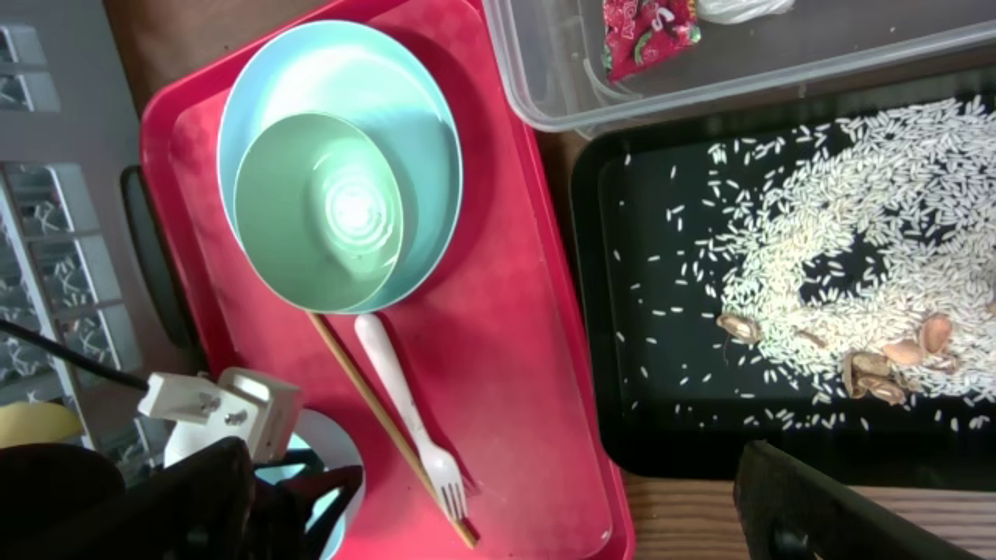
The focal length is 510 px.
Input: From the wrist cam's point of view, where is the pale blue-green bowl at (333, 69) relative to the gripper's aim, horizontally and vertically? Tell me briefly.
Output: Shift 10.5 centimeters left and 6.0 centimeters up.
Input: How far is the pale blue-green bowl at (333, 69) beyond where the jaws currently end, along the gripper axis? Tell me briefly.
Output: That'd be 28.0 centimeters.
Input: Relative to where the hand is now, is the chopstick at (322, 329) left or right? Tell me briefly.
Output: Left, no doubt.
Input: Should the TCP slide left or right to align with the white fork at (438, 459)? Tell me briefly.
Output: Looks like left.
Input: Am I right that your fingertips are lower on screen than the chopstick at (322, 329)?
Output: Yes.
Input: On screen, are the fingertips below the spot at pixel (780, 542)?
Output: No.
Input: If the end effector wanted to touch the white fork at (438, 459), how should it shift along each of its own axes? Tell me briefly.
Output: Move 4.0 centimeters left, 19.4 centimeters down and 20.0 centimeters forward.
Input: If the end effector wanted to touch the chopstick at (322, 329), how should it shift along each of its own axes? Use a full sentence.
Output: The gripper should go 12.6 centimeters left, 11.5 centimeters down and 24.8 centimeters forward.
